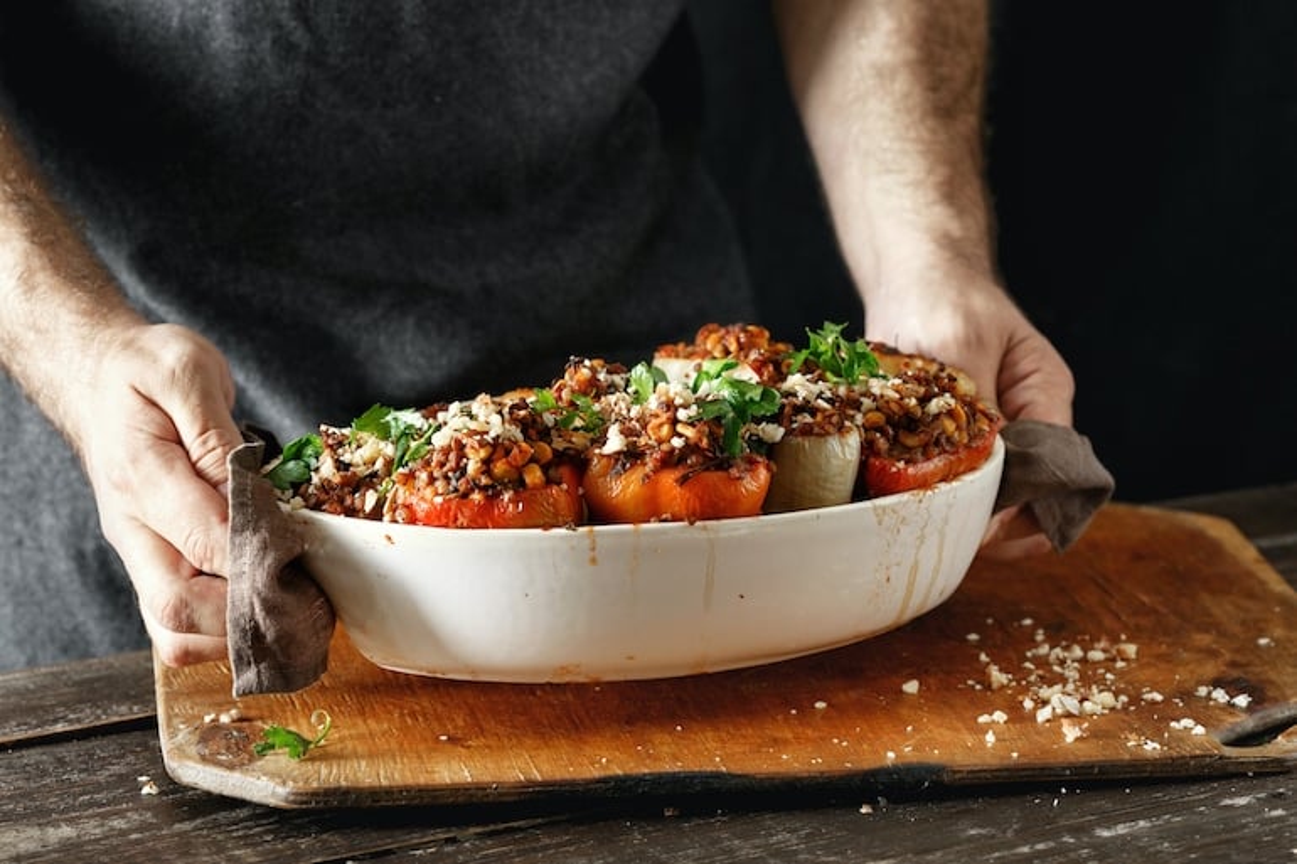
Measure the width of the white onion piece at [814, 470] from the image. -> about 4.5 centimetres
Measure the width of the green herb garnish at [837, 354] from the image. -> about 3.3 centimetres
Along the viewing direction, how far away is the green herb garnish at [837, 354]? -> about 104.1 centimetres
Could you estimate how far the white onion piece at [814, 470] is from the camera? -> about 96.0 centimetres
